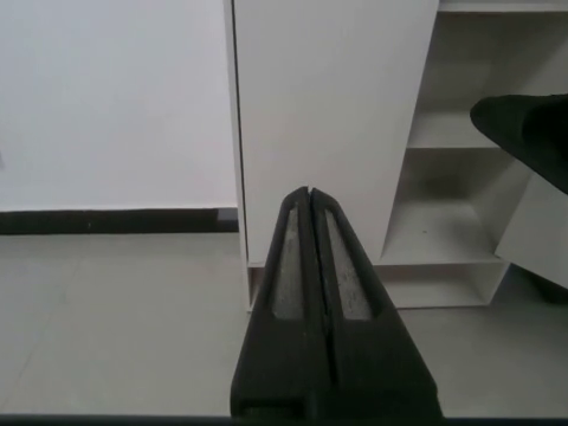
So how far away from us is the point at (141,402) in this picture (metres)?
0.702 metres
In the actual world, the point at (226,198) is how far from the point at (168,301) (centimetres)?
29.9 centimetres
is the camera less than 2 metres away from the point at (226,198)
Yes
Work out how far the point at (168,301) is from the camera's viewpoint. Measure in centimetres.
87.6 centimetres
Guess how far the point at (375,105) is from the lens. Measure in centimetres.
58.8 centimetres
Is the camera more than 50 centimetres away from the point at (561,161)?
No
